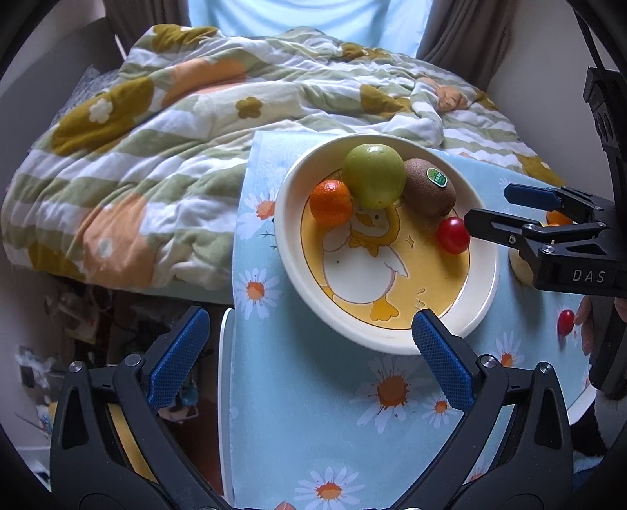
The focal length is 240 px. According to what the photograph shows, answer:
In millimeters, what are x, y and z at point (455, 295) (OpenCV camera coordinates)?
(124, 49, 180)

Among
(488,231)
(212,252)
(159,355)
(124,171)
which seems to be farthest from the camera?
(124,171)

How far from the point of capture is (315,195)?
0.576ft

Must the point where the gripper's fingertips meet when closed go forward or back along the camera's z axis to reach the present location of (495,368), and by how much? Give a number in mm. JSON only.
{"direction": "back", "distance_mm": 75}

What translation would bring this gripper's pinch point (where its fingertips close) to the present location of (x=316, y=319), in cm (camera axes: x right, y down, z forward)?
(0.3, 2.4, 4.2)

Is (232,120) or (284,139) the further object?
(232,120)

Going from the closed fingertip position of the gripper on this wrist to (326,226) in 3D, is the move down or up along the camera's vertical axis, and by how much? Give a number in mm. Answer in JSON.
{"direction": "up", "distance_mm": 45}

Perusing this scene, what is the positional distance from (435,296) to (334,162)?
15.0 centimetres

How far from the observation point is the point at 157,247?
387 mm

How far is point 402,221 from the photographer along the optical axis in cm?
21.0

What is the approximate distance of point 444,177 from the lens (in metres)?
0.191

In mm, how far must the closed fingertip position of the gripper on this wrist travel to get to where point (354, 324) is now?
41

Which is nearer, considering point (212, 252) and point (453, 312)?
point (453, 312)

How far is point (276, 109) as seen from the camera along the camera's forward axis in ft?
1.748

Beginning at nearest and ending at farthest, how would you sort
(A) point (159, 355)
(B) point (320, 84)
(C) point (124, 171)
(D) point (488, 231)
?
(A) point (159, 355) < (D) point (488, 231) < (C) point (124, 171) < (B) point (320, 84)

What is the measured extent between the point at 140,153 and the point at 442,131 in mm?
759

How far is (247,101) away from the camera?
510mm

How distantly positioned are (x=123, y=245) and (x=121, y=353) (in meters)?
0.419

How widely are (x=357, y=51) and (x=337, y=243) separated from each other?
1.012 m

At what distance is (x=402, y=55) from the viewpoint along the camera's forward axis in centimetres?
86.3

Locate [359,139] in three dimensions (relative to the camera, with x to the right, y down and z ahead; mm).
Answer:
(46, -96, 215)

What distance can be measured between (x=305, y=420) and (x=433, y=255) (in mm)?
171

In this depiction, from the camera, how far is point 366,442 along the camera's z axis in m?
0.130

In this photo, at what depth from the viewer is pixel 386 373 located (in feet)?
0.513

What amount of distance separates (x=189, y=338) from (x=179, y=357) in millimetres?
12

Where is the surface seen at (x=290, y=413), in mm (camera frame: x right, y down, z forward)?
(-15, 122, 138)

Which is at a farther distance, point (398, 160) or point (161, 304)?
point (161, 304)
